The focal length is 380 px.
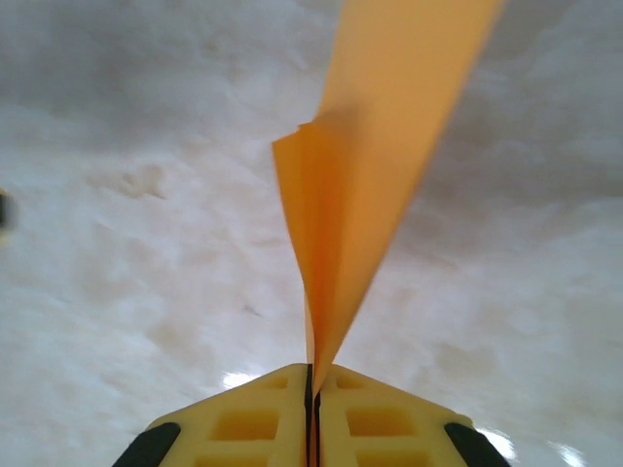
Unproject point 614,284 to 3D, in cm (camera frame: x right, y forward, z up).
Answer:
(15.0, 18.7, -2.3)

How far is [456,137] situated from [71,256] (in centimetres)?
30.7

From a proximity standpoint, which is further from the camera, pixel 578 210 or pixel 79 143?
pixel 79 143

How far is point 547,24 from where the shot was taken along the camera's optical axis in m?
0.197

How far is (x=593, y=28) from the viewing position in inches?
7.50

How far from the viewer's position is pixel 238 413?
7.1cm

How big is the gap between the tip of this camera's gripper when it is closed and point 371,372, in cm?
14.7

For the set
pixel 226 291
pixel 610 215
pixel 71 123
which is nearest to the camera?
pixel 610 215

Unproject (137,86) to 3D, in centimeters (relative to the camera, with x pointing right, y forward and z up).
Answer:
(-13.4, 29.2, 11.7)

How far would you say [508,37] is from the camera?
203mm

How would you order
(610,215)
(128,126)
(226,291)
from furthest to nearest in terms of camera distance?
(128,126), (226,291), (610,215)

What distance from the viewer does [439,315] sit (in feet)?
0.708

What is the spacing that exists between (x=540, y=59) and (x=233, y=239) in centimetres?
20.8

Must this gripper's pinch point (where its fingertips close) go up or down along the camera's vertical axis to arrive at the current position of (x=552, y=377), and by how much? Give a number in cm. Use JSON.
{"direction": "down", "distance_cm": 3.7}

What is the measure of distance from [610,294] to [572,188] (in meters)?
0.056

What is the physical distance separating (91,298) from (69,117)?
0.152 meters

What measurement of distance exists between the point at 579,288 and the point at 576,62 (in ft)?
0.377

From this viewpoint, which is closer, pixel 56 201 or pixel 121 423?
pixel 121 423

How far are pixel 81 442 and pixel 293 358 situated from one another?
21.1 centimetres

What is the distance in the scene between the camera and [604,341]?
0.619 feet

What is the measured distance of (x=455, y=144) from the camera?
21.3cm

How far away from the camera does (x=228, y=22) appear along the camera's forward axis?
26.4 centimetres

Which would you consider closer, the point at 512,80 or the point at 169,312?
the point at 512,80

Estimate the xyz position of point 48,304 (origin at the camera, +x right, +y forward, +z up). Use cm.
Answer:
(-22.6, 32.6, -5.7)

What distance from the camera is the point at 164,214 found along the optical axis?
28.2 centimetres

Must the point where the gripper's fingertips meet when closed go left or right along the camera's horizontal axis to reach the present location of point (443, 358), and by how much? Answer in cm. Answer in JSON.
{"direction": "right", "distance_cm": 7.4}

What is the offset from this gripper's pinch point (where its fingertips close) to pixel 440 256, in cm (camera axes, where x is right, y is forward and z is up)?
(7.2, 12.2, 2.5)
